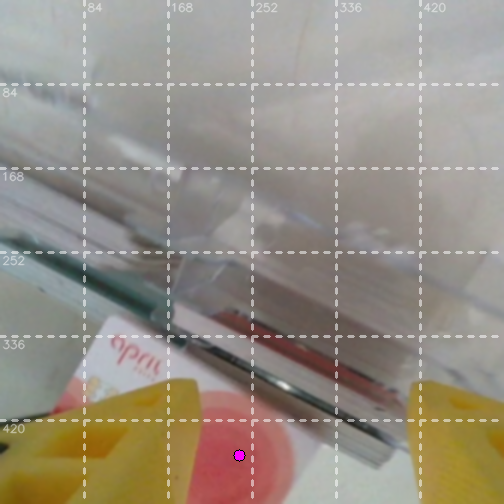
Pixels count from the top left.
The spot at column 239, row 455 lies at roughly 14.0 centimetres from the camera.
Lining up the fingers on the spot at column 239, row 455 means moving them 2.0 centimetres left and 5.1 centimetres down.
